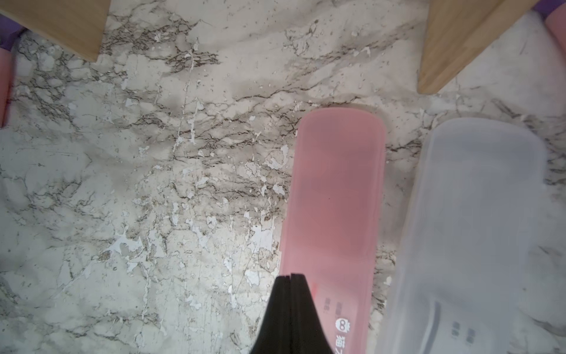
The white case at [478, 214] — depth?
Answer: About 156 mm
How far into the scene is the spot at [383, 290], counting from the camera?
Answer: About 170 mm
Need depth of the spot at [264, 293] from the camera.
Answer: About 187 mm
camera to the spot at [179, 224] distance pls
Answer: About 210 mm
What's the range from the camera to the spot at [409, 292]?
Answer: About 159 mm
